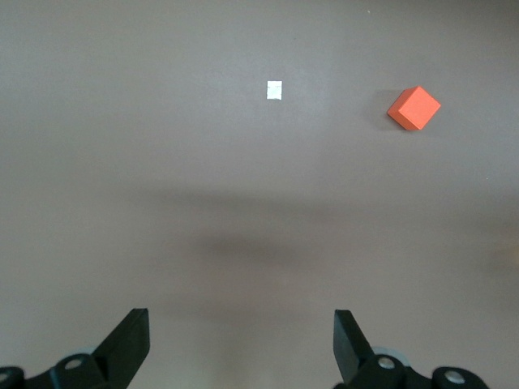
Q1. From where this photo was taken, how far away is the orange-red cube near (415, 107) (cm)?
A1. It's about 48.9 cm away.

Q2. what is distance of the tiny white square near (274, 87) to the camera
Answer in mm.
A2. About 524 mm.

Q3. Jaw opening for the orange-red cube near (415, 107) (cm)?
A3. It measures about 6.1 cm.

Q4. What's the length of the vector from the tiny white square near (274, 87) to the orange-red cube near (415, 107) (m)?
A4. Roughly 0.227 m in a straight line.

